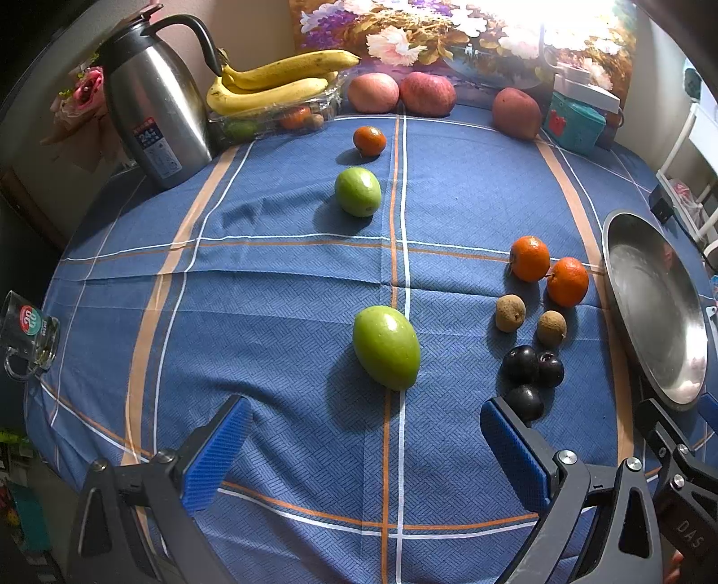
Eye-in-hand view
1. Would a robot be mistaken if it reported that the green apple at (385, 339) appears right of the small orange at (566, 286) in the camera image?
Yes
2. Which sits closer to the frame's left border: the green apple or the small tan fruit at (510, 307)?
The green apple
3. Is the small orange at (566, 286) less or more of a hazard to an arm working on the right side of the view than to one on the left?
More
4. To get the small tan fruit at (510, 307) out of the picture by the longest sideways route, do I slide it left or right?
Left
